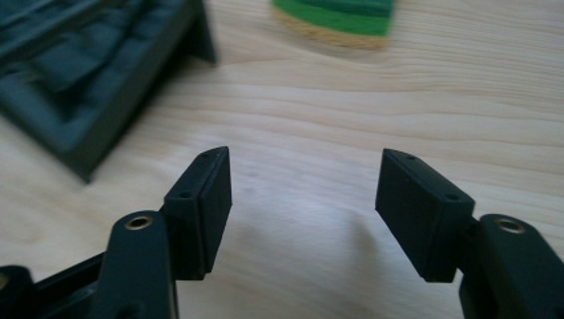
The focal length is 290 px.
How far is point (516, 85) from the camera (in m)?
0.157
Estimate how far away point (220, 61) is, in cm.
16.9
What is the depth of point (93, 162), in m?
0.128
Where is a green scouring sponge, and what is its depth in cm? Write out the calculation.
Position in the image: (343, 23)
Edge pixels: (285, 24), (389, 24)
Apparent size = 389 - 285 = 104 px
Actual size ≈ 6.3 cm
Depth = focal length * actual size / apparent size = 290 * 6.3 / 104 = 17.6 cm
